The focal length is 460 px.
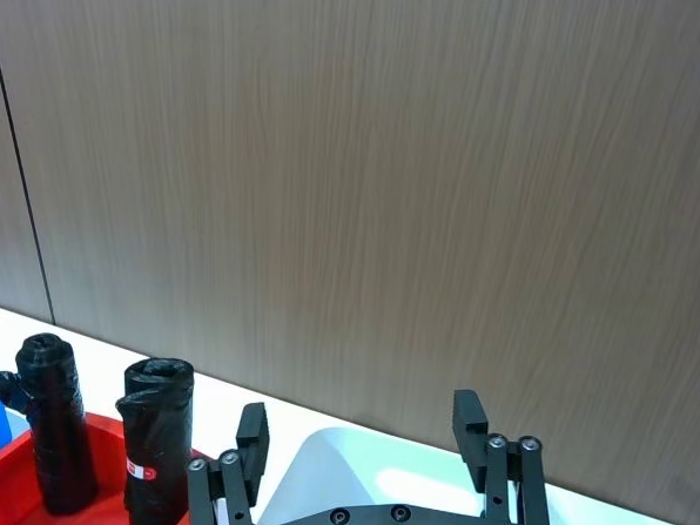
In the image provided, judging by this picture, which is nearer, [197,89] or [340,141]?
[340,141]

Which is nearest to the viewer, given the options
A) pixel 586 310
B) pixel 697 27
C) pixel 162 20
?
pixel 697 27

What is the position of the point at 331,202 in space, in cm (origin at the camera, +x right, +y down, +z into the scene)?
(-1.7, -5.6, 43.8)

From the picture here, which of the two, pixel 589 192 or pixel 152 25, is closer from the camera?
pixel 589 192

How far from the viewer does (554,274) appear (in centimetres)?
39.0

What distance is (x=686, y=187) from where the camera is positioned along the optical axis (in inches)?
13.15

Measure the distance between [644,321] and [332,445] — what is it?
0.899ft

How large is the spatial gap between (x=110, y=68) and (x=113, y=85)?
0.051ft

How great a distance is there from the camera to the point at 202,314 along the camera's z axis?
54.8 centimetres

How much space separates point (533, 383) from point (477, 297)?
0.10 meters

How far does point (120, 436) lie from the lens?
1.287ft

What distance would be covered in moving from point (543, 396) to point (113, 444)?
39.2cm

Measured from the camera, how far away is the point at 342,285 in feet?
1.53

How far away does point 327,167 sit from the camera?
426 millimetres

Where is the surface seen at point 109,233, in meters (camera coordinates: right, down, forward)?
(-0.287, -0.035, 0.551)

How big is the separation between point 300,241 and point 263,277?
6.6cm

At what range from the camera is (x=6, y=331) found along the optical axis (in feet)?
2.05

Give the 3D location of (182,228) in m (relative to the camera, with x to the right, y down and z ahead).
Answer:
(-0.185, -0.038, 0.511)

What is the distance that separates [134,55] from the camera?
45.3cm

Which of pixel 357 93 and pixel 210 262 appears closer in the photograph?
pixel 357 93

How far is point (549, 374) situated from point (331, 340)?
8.55 inches

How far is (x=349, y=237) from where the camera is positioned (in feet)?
1.46

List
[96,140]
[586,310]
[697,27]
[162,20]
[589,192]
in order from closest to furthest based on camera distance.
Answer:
[697,27], [589,192], [586,310], [162,20], [96,140]
